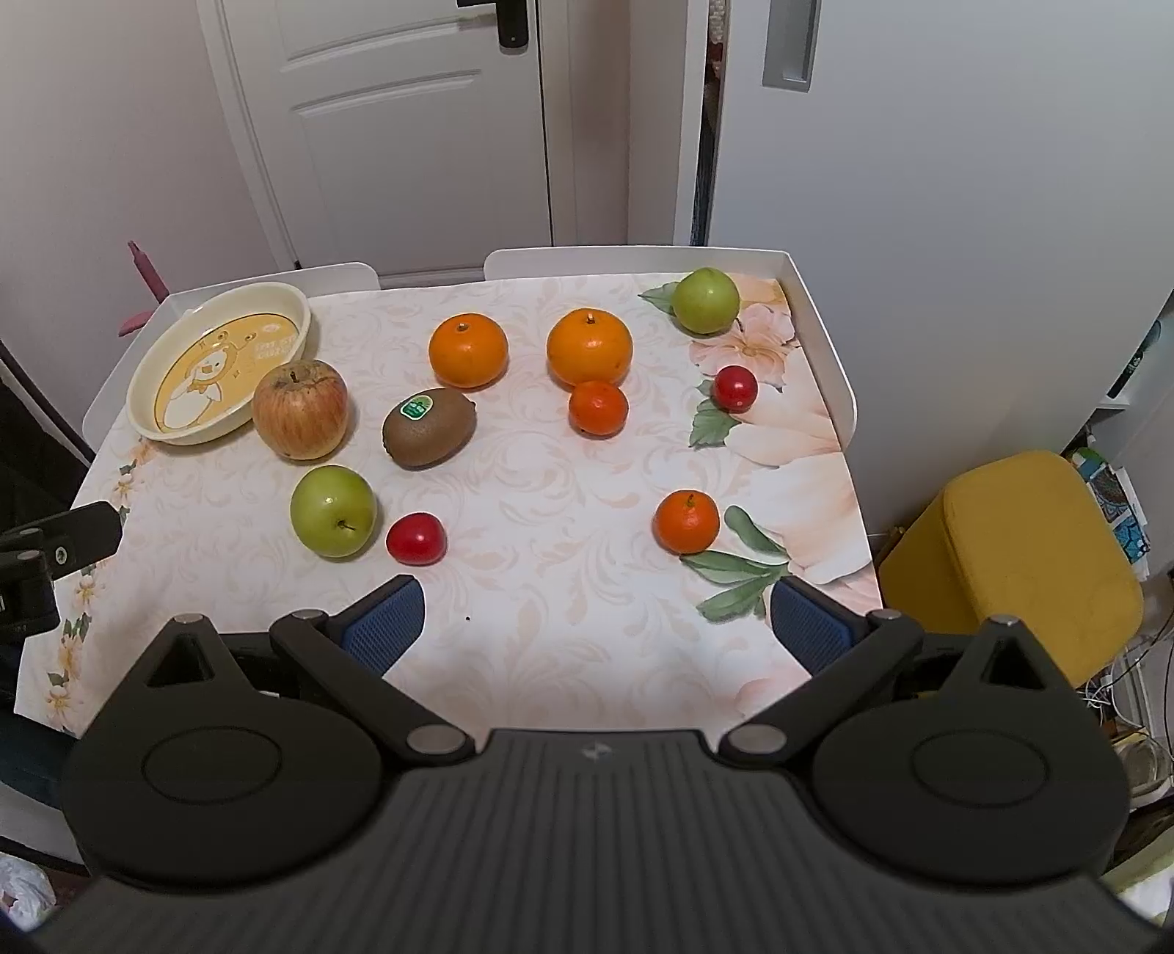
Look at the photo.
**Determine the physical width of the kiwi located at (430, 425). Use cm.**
6.4 cm, roughly.

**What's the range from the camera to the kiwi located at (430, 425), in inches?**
I'd say 13.1 in.

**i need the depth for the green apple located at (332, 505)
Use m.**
0.285 m from the camera.

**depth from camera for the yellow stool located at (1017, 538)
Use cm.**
Maybe 65.2 cm.

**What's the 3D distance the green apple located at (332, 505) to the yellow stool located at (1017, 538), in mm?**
I get 884 mm.

